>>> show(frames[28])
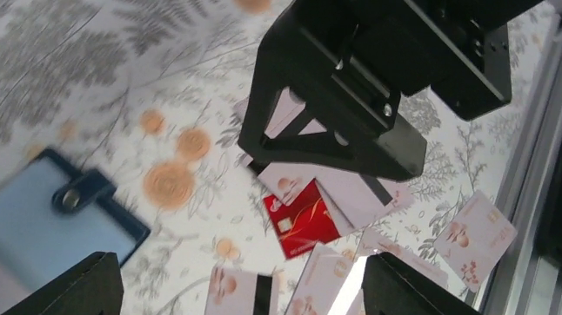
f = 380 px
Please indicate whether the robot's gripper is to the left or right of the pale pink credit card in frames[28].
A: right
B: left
B: left
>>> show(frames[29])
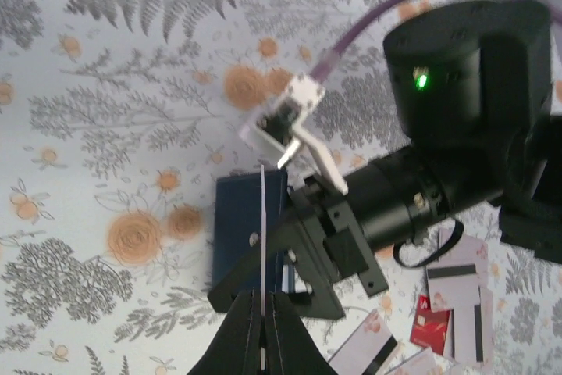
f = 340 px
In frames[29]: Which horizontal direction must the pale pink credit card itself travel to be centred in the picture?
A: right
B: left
B: left
